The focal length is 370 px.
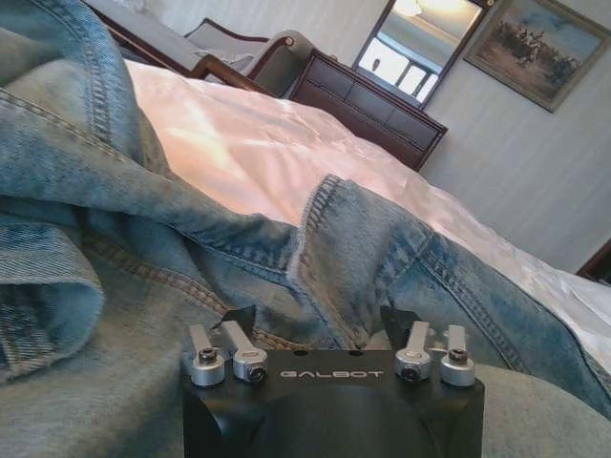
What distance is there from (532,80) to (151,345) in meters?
3.476

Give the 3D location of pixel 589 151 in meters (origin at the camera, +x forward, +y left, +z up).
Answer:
(2.864, -2.238, 0.617)

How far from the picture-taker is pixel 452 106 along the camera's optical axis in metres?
3.052

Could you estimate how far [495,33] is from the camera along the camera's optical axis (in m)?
2.840

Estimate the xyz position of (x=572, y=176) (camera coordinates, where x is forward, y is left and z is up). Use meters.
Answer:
(2.940, -2.159, 0.428)

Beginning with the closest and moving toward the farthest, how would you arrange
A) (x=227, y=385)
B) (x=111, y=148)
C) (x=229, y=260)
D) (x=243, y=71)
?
(x=227, y=385)
(x=111, y=148)
(x=229, y=260)
(x=243, y=71)

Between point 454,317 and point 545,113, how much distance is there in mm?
3361

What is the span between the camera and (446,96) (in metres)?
3.048

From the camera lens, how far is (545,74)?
9.240ft

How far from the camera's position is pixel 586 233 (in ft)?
9.861

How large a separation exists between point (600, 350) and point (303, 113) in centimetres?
84.1

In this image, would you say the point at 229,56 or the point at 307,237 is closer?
the point at 307,237

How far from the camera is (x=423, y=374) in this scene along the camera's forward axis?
0.118 m

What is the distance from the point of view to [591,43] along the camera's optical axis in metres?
2.697

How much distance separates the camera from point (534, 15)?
9.017 feet

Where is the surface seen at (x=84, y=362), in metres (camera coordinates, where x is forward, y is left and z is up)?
(0.147, 0.086, -0.052)

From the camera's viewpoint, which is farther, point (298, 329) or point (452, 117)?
point (452, 117)

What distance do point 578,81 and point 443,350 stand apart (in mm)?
3527

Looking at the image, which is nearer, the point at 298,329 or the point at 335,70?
the point at 298,329

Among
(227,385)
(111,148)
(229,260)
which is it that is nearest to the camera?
(227,385)

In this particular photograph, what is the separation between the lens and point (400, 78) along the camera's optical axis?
3085 millimetres

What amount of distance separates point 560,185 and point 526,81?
0.872 m

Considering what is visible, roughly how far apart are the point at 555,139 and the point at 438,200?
2.526 m
